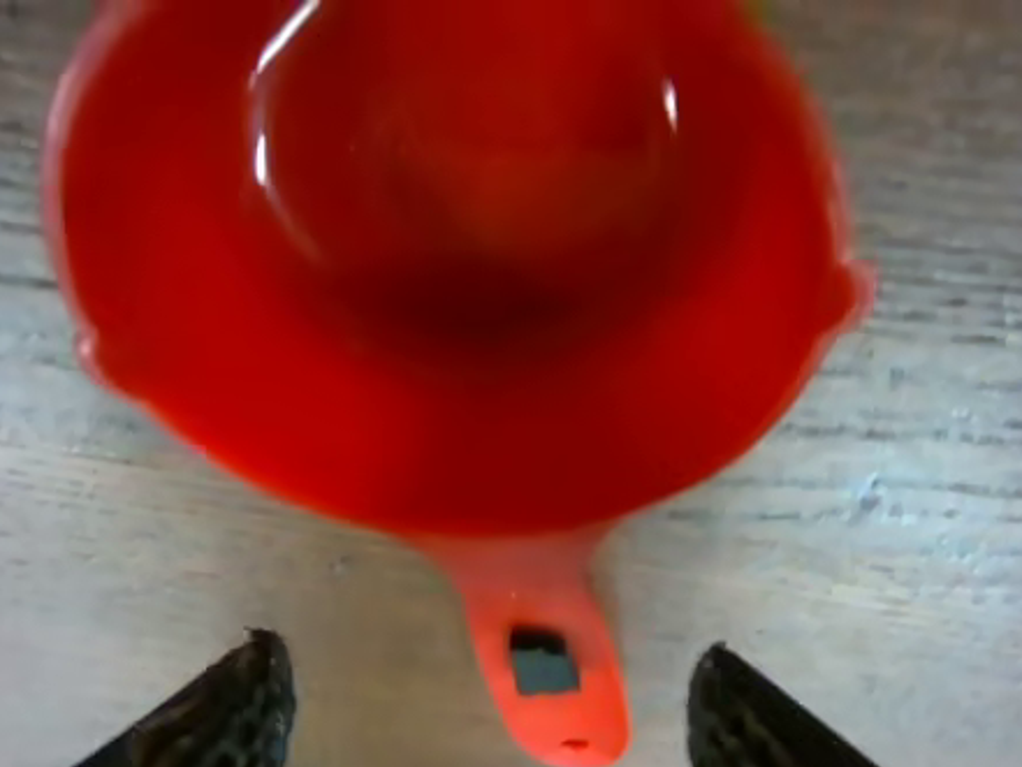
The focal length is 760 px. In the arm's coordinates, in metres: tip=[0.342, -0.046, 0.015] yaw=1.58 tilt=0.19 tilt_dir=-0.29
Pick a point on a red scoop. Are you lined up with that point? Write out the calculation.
Red scoop: pixel (443, 223)
Going straight down, the gripper lands at: (505, 571)
Offset right in the picture ≈ -0.008 m
Offset up in the picture ≈ 0.053 m
Picture right, in the arm's axes = (cos(yaw), sin(yaw)) = (cos(1.58), sin(1.58)) = (-0.009, 1.000)
Picture up, in the arm's axes = (-sin(yaw), cos(yaw)) = (-1.000, -0.009)
Move = offset right × picture right + offset up × picture up = -0.008 × (-0.009, 1.000) + 0.053 × (-1.000, -0.009) = (-0.053, -0.008) m
Target = tip + move = (0.342, -0.046) + (-0.053, -0.008) = (0.289, -0.054) m
Length of the move = √((-0.053)² + (-0.008)²) = 0.054 m
Lined up (within 0.02 m)? 0.054 ≥ 0.02, so no
